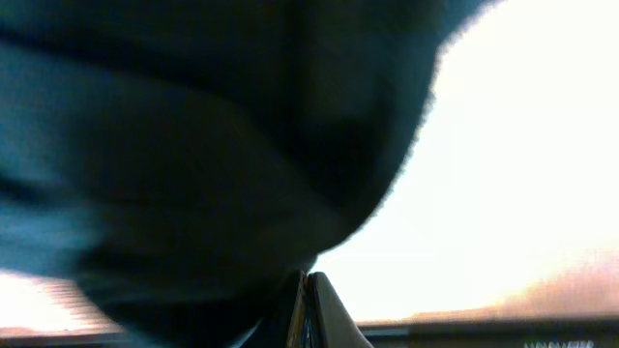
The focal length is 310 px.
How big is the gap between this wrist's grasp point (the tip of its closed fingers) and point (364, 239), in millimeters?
81

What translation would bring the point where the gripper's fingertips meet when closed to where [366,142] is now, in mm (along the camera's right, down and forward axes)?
(24, -47, 31)

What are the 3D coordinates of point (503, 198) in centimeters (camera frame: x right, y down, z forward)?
(9.2, 1.2, 14.6)

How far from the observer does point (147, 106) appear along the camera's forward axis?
0.116 metres

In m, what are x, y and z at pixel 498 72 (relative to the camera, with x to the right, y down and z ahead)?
(0.065, -0.034, 0.106)

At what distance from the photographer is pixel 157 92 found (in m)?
0.112

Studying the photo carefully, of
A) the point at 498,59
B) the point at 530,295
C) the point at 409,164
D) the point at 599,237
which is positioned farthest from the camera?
the point at 530,295

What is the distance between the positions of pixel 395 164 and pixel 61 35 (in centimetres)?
12.9

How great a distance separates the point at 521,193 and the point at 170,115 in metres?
0.156

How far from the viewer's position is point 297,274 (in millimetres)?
88

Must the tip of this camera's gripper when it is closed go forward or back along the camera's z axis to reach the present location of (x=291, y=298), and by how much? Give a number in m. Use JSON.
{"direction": "back", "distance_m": 0.022}

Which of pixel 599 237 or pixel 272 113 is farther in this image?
pixel 599 237

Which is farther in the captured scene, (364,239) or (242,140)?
(364,239)

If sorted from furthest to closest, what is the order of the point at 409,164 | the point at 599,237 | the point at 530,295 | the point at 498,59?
the point at 530,295, the point at 599,237, the point at 409,164, the point at 498,59

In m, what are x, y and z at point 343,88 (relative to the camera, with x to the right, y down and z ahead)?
(0.013, -0.030, 0.111)

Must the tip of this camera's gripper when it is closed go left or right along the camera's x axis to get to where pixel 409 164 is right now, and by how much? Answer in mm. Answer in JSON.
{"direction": "right", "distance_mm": 44}

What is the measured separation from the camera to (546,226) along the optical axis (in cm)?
16.0

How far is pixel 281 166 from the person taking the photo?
0.431 ft

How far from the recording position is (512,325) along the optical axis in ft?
0.729

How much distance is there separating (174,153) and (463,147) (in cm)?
11.7

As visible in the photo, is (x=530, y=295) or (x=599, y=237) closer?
(x=599, y=237)

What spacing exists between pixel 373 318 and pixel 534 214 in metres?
0.133

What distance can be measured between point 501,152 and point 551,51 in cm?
4.1

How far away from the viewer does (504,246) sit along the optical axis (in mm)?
171

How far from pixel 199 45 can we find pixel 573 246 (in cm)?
21.0

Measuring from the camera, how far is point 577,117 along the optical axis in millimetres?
117

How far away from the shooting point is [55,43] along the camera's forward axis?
10.2 centimetres
